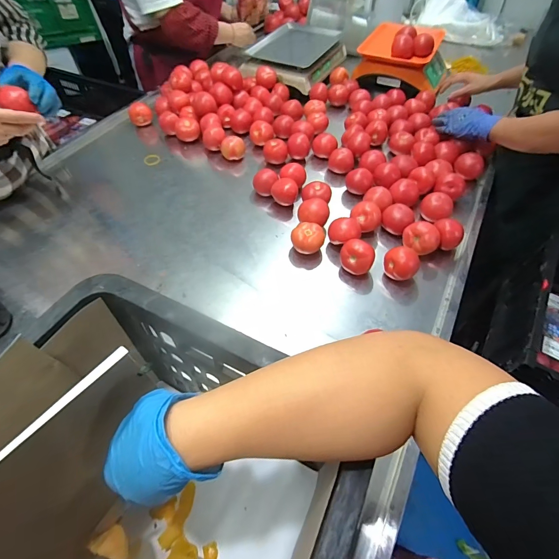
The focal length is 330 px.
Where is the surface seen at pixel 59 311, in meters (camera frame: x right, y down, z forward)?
(-0.222, 0.031, 0.338)

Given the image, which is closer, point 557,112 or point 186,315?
point 186,315

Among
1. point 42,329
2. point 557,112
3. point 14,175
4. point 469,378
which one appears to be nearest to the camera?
point 469,378

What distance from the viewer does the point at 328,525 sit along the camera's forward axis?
0.234 m

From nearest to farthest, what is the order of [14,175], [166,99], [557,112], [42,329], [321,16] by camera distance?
[42,329]
[557,112]
[14,175]
[166,99]
[321,16]

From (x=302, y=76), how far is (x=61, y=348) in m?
1.025

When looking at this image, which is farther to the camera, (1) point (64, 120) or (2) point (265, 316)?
(1) point (64, 120)

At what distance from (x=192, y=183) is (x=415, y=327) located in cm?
62.0

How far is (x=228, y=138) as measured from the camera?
34.44 inches

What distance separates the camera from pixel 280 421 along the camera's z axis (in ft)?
0.770

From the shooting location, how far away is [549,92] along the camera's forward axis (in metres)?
0.642

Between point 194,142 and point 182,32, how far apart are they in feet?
1.346

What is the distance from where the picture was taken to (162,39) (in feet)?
3.708

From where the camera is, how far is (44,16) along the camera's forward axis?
1.502 meters

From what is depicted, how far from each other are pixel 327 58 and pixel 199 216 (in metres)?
0.737

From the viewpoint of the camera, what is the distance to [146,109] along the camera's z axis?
975 mm

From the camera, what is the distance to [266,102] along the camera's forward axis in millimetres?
988

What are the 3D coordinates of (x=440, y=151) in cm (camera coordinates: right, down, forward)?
(41.9, -33.4, 83.4)

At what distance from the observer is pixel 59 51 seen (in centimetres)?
162.6

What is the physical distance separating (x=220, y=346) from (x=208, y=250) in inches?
17.03

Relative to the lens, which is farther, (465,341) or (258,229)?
(465,341)

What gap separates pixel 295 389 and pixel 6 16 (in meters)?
1.022

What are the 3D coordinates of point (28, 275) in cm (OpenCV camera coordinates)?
(-65.3, -1.2, 86.8)
